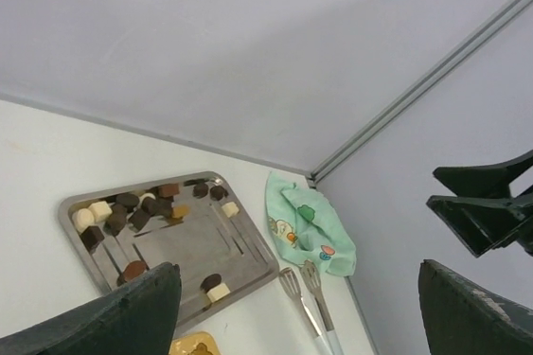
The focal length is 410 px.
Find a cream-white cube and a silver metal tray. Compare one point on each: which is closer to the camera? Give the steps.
Cream-white cube: at (100, 209), depth ~ 61.9 cm
Silver metal tray: at (215, 244), depth ~ 75.5 cm
Comparison: 61.9 < 75.5
Closer: cream-white cube
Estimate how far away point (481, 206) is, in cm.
42.5
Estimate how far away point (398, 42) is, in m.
0.843
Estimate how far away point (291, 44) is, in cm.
75.4
